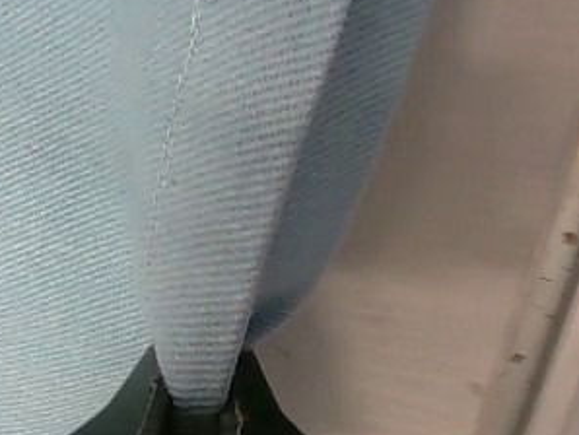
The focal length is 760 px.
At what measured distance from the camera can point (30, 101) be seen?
0.553 feet

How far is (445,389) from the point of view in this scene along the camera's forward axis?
7.29 inches

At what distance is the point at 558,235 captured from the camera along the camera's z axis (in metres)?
0.16

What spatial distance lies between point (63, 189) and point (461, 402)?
0.11 m

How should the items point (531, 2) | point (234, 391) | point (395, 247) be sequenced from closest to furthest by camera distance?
1. point (234, 391)
2. point (531, 2)
3. point (395, 247)

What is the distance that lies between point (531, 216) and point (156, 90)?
0.08 metres

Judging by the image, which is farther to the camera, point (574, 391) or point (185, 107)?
point (574, 391)

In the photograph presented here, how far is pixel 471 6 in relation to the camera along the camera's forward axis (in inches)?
5.72

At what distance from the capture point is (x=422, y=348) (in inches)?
7.11

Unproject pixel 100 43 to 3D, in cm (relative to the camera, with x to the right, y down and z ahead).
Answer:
(-4.0, -3.6, 15.9)

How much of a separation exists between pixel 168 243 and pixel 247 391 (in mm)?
34

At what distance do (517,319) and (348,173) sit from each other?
54 mm

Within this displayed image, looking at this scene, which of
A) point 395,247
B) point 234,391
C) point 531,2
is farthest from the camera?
point 395,247

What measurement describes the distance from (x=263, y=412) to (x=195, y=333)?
30mm

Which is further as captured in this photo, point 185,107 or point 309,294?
point 309,294

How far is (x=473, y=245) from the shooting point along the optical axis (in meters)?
0.17

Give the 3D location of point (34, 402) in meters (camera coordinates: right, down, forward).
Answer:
(-0.067, 0.049, 0.193)

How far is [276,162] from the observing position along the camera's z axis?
12.7 centimetres

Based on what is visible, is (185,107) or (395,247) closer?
(185,107)

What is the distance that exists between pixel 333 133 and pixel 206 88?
30mm

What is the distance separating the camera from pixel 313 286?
0.544 ft

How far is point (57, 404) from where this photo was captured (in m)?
0.19

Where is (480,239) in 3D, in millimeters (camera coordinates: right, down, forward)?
(40, 5, 165)
